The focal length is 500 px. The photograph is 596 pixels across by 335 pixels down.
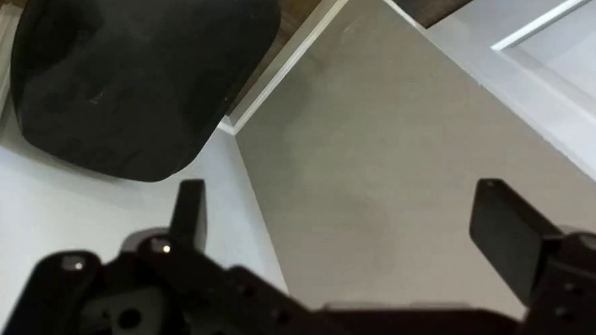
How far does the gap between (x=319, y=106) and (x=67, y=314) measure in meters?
1.081

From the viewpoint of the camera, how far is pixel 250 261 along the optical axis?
978 millimetres

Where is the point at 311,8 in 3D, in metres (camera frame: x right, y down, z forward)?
(0.033, -0.416, 1.293)

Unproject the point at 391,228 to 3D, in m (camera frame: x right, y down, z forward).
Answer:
(0.161, 0.106, 0.887)

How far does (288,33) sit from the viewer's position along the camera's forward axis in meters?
1.317

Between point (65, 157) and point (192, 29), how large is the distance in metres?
0.270

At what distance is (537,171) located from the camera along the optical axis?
74.3cm

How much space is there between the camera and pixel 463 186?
32.23 inches

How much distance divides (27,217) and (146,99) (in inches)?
8.83

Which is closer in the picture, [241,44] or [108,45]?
[108,45]

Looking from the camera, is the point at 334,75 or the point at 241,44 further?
the point at 334,75

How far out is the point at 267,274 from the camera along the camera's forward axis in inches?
38.66

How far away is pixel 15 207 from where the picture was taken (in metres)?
0.625

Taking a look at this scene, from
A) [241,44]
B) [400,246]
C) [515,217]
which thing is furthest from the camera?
[400,246]

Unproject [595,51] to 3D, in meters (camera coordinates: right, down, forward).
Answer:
(0.636, -0.251, 1.130)

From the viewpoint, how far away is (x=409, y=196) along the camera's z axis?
0.885 meters

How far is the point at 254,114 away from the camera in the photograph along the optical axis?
134.4 centimetres

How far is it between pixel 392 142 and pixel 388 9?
0.339 metres

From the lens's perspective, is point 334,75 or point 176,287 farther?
point 334,75

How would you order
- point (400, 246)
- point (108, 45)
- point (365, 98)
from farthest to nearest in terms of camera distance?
point (365, 98) → point (400, 246) → point (108, 45)

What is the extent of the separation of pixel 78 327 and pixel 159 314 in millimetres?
27

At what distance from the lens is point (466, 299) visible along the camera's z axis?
0.747 meters

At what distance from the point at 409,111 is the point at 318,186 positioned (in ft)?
0.787
